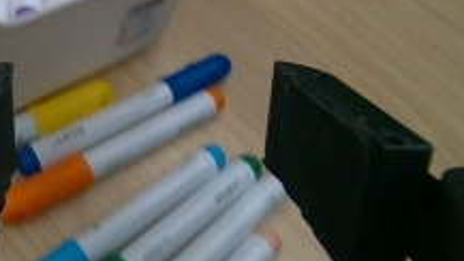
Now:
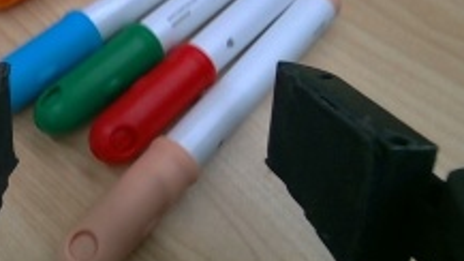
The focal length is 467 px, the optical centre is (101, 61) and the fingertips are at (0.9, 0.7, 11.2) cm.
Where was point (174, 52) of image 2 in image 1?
out of view
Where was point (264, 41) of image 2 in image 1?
out of view
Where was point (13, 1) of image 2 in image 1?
[26, 218]
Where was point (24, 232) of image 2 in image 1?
out of view
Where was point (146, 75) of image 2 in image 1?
out of view
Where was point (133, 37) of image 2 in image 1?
out of view
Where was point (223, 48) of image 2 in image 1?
out of view
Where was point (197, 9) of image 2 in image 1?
[166, 247]
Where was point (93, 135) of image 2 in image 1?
out of view
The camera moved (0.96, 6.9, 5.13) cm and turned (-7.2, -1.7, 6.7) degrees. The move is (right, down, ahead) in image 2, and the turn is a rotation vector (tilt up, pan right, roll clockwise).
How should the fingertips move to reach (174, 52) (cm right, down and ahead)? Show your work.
In image 1: out of view, so can't triangulate
Depth by eye ~ 15.4 cm
Right of the camera = (x - centre x) * depth / focal length = (174 - 101) * 15.4 / 467 = 2.4 cm
Down from the camera = (y - centre y) * depth / focal length = (52 - 61) * 15.4 / 467 = -0.3 cm
Offset = (right, down, depth) - fingertips = (2.4, -0.3, 15.4) - (0.9, 0.7, 11.2) = (1.5, -1.0, 4.2) cm
Between the fingers? no
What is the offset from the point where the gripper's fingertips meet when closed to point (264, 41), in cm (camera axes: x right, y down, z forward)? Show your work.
In image 1: out of view, so can't triangulate
Depth by eye ~ 15.7 cm
Right of the camera = (x - centre x) * depth / focal length = (264 - 101) * 15.7 / 467 = 5.5 cm
Down from the camera = (y - centre y) * depth / focal length = (41 - 61) * 15.7 / 467 = -0.7 cm
Offset = (right, down, depth) - fingertips = (5.5, -0.7, 15.7) - (0.9, 0.7, 11.2) = (4.6, -1.4, 4.5) cm
Between the fingers? no
